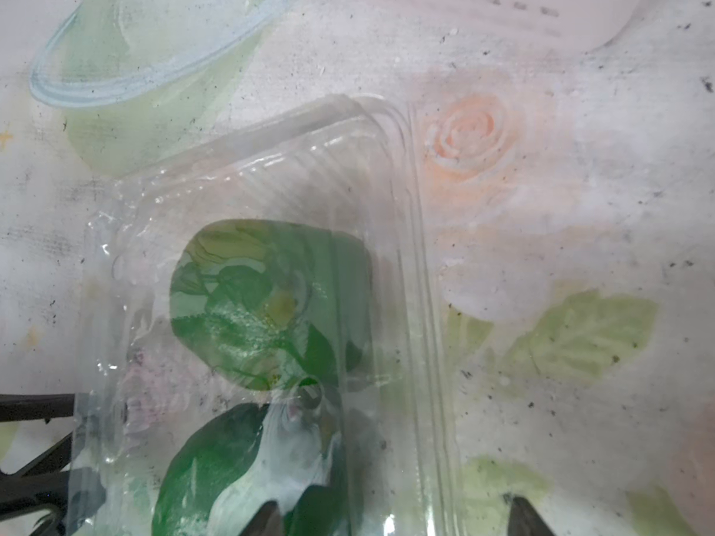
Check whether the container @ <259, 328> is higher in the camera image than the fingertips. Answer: Yes
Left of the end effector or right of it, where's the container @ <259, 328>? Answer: Left
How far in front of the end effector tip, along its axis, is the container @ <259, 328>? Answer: 54 millimetres
